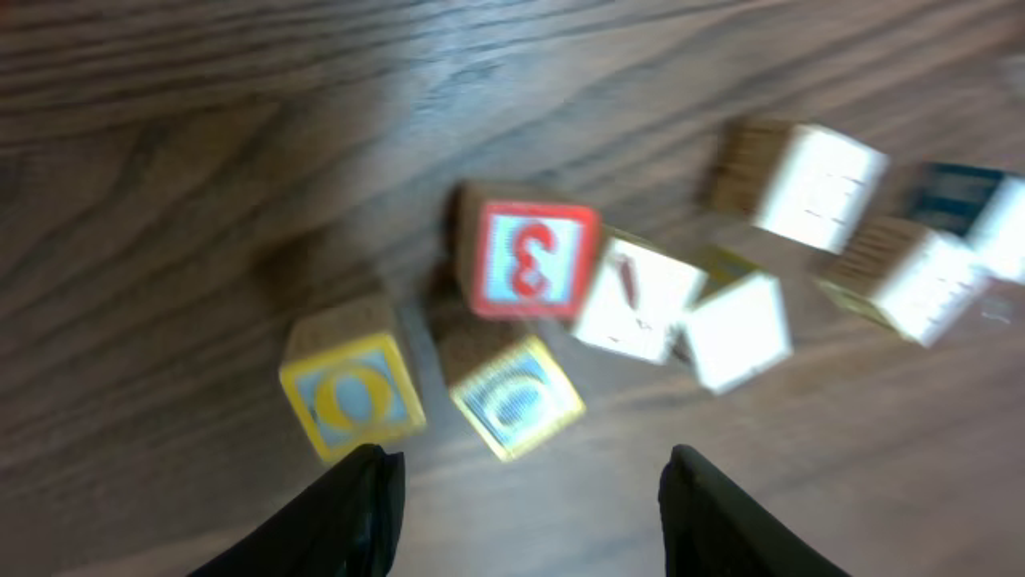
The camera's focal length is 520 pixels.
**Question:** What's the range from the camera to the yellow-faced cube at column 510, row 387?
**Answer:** 14.3 cm

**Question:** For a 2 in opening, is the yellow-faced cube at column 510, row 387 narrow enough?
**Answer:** yes

